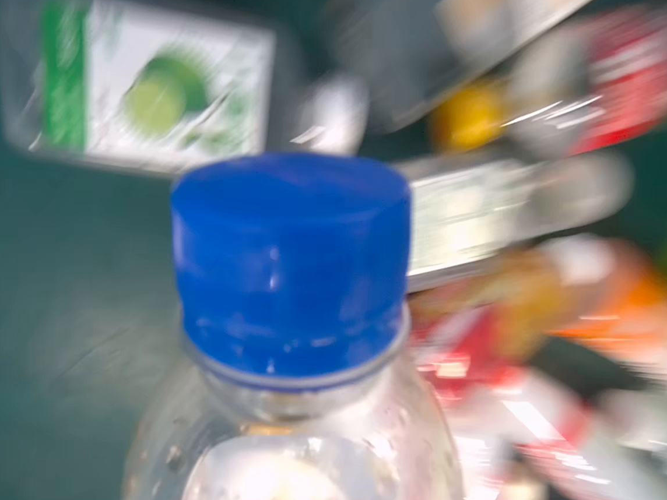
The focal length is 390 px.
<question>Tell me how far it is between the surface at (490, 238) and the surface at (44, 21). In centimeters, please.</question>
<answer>Straight line: 21.9 cm.</answer>
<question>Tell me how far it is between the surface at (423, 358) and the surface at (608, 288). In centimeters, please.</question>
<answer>Straight line: 12.0 cm.</answer>
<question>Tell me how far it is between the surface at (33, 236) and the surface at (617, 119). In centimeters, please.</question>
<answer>Straight line: 30.8 cm.</answer>
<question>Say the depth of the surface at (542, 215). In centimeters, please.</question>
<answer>Depth: 24.0 cm.</answer>
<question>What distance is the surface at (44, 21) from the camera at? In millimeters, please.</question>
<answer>157 mm or so.</answer>
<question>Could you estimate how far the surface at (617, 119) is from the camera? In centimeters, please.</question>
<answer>Roughly 21.7 cm from the viewpoint.</answer>
